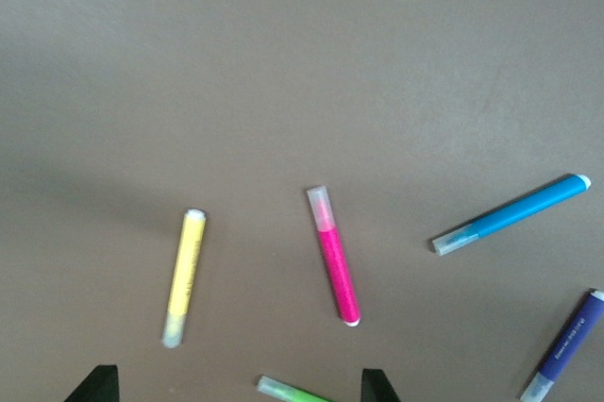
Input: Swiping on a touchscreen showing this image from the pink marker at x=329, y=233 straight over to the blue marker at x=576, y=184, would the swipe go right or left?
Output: Right
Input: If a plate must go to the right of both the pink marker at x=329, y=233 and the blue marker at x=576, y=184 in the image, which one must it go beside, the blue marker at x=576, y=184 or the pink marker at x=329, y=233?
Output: The blue marker
